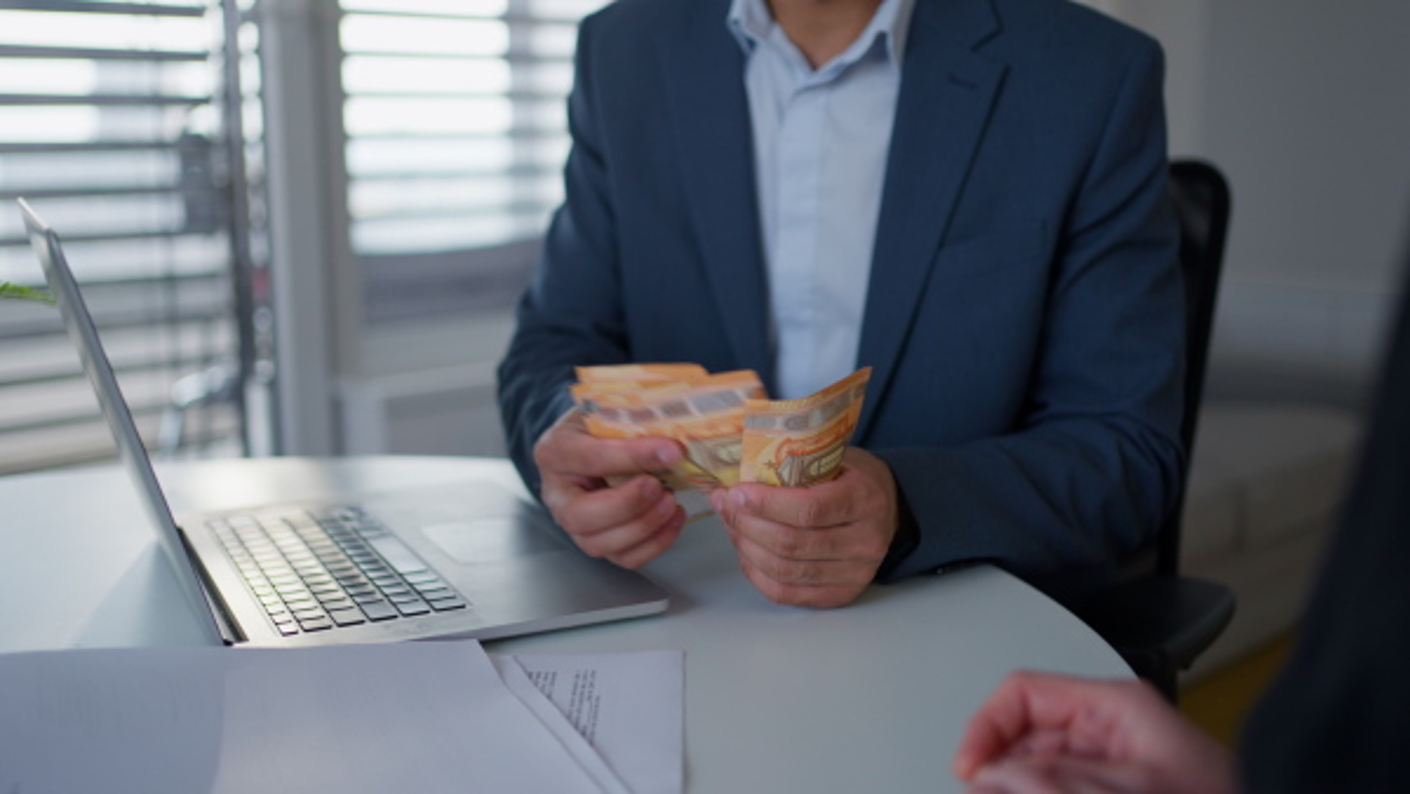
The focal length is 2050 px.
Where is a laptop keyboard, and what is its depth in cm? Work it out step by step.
Position in the image: (330, 569)
Edges: (210, 527), (464, 600)
Size in the image = sqrt((464 - 210)^2 + (600 - 527)^2) = 264 px
True size: about 17.4 cm
Depth = focal length * true size / size in the image = 2050 * 17.4 / 264 = 135.1 cm
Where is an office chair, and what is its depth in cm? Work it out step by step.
Position in the image: (1152, 579)
Edges: (1157, 687), (1209, 165)
Size in the image = sqrt((1209 - 1157)^2 + (687 - 165)^2) = 525 px
True size: about 40.1 cm
Depth = focal length * true size / size in the image = 2050 * 40.1 / 525 = 156.6 cm
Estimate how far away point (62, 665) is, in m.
1.176
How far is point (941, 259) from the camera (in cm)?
165.7
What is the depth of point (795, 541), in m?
1.297
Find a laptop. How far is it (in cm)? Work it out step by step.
Position in the image: (358, 543)
Edges: (118, 449), (663, 609)
Size in the image = sqrt((663 - 118)^2 + (609 - 449)^2) = 568 px
True size: about 37.2 cm
Depth = focal length * true size / size in the image = 2050 * 37.2 / 568 = 134.3 cm
